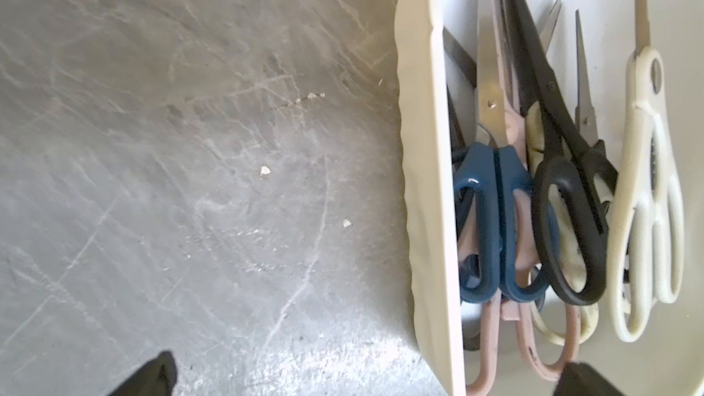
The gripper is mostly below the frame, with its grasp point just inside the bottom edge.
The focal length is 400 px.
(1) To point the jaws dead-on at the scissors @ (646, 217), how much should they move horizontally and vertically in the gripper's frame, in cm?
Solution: 13.6 to the right / 2.1 down
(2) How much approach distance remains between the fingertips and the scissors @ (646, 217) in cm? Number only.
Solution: 9.5
